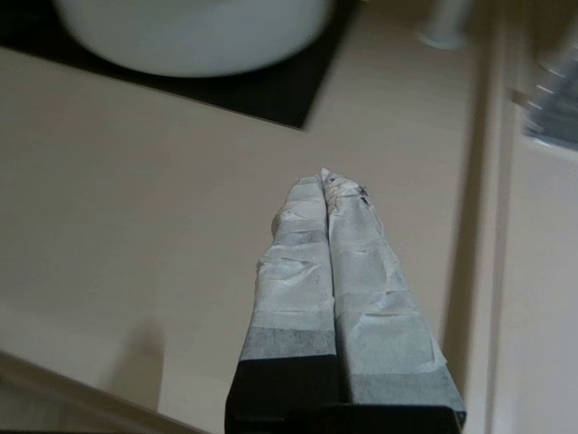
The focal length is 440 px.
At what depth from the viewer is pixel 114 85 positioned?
1.351 ft

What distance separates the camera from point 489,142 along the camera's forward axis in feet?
1.26

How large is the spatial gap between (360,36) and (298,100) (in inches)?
5.04

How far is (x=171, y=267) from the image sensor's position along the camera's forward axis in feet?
0.99

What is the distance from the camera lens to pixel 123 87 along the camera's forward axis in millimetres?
412

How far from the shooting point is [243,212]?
33.4 cm

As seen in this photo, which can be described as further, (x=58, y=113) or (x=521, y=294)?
(x=58, y=113)

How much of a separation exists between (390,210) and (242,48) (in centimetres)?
20.0

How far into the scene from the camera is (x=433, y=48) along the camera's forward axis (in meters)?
0.46

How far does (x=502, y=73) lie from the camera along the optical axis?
43.5 centimetres

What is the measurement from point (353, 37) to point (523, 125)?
0.20 m

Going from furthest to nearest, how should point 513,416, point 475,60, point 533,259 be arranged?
point 475,60 → point 533,259 → point 513,416

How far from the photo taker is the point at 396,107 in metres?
0.41

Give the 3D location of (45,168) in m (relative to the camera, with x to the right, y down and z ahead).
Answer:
(-0.195, -0.039, 0.345)

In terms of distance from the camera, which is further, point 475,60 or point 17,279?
point 475,60

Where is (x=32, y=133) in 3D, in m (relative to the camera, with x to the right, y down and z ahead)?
(-0.219, -0.071, 0.367)

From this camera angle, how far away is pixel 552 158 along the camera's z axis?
385mm

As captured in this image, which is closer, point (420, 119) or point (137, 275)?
point (137, 275)

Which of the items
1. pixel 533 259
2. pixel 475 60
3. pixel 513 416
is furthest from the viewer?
pixel 475 60

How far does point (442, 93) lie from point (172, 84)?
0.858 feet

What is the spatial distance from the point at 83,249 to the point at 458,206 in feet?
0.94

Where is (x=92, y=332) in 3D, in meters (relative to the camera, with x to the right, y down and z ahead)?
(-0.124, 0.073, 0.274)

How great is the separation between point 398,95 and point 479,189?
0.12 meters
